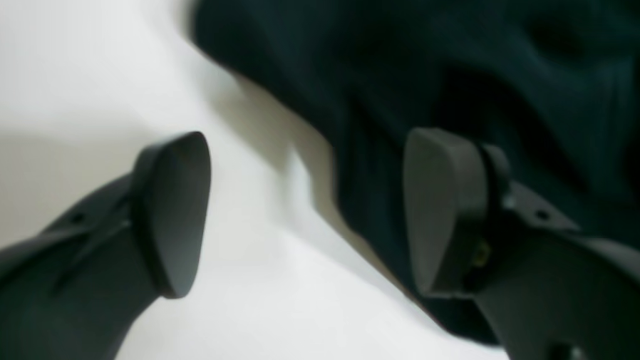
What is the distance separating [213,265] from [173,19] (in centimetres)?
11.6

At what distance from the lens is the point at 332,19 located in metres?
0.174

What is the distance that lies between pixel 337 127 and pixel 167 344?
0.111m

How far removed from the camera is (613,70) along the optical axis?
0.604 ft

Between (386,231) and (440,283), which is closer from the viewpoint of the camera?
(440,283)

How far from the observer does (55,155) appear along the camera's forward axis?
0.536 feet

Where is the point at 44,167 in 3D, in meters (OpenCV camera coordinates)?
(-0.116, -0.005, 0.162)

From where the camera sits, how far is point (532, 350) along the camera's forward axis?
2.91 inches

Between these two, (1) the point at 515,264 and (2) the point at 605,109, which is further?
(2) the point at 605,109

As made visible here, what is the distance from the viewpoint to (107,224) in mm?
75

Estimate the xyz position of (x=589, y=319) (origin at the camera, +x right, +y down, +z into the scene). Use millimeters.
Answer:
(43, 22, 62)

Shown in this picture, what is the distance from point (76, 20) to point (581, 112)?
234 mm

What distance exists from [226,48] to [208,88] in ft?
0.067

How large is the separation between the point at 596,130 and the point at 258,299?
6.67 inches

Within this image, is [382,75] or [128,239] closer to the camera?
[128,239]

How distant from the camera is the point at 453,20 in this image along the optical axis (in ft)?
0.559

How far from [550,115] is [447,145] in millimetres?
113

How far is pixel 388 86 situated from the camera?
0.536ft

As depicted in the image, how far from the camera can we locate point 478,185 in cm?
7.9

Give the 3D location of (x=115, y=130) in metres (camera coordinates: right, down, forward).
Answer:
(-0.090, -0.022, 0.170)

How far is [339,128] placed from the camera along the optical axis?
158mm
